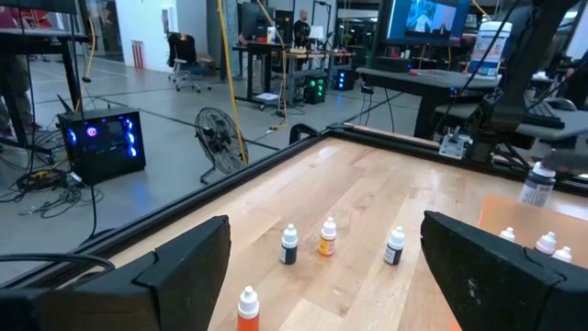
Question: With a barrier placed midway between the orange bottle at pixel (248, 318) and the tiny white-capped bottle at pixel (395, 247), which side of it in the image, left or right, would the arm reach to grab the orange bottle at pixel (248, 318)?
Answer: left

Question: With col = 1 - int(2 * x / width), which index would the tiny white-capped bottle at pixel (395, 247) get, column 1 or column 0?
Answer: column 0

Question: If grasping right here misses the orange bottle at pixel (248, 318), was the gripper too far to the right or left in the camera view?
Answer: right

